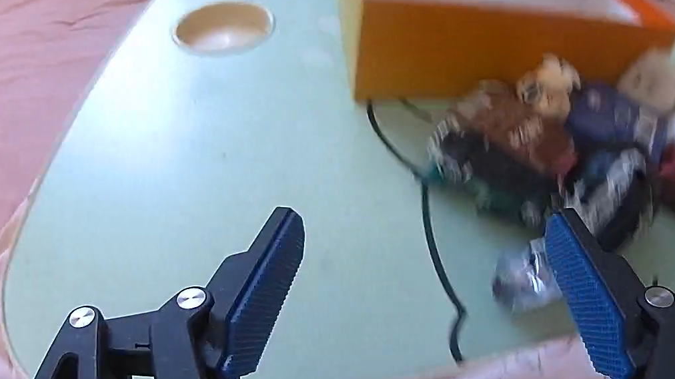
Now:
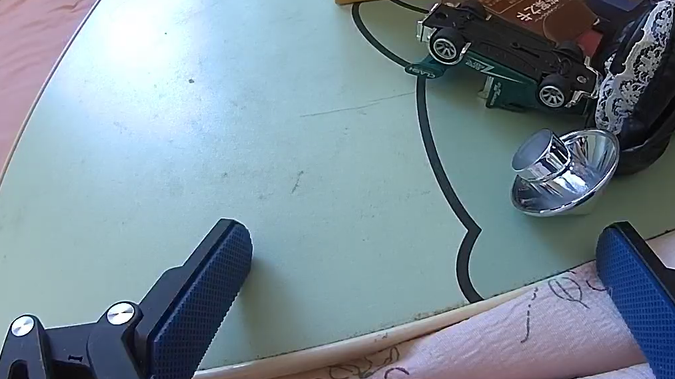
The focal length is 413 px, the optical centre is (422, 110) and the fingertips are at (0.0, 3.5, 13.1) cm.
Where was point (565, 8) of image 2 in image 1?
[548, 135]
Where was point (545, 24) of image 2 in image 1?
[531, 152]
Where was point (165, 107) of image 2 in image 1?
[196, 177]
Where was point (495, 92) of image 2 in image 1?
[486, 203]
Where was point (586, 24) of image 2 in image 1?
[563, 148]
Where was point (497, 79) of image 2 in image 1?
[488, 193]
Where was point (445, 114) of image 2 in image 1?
[444, 215]
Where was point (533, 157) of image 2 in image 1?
[512, 264]
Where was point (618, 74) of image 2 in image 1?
[583, 205]
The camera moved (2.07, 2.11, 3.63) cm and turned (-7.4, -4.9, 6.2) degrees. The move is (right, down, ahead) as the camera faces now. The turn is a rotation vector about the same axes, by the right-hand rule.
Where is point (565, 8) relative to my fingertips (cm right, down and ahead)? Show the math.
Match in image 1: (548, 135)
Lens distortion: too large to triangulate
Estimated depth ≈ 17.0 cm
Right of the camera ≈ 6.3 cm
Down from the camera ≈ -4.5 cm
From the fingertips = (right, down, depth) - fingertips = (6.3, -4.5, 17.0) - (0.0, 3.5, 13.1) = (6.3, -8.0, 3.9) cm
Is that point where the fingertips would close? no
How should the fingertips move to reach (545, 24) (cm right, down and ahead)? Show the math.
Match in image 1: (531, 152)
Lens distortion: small
Corrected for the turn = (531, 152) rotated by (7.4, 4.9, -6.2) degrees = (570, 85)
Disparity in y = 85 - 24 = 61 px
Pixels from centre = 85 - 110 = -25 px
Depth = (focal length × move down - pixels from centre × move ahead) / disparity = (413 × 2.11 - (-25) × 3.63) / 61 = (871.43 - (-90.75)) / 61 = 962.18 / 61 = 15.8 cm
Right of the camera ≈ 4.9 cm
Down from the camera ≈ -3.5 cm
From the fingertips = (right, down, depth) - fingertips = (4.9, -3.5, 15.8) - (0.0, 3.5, 13.1) = (4.9, -7.0, 2.7) cm
Is that point where the fingertips would close? no
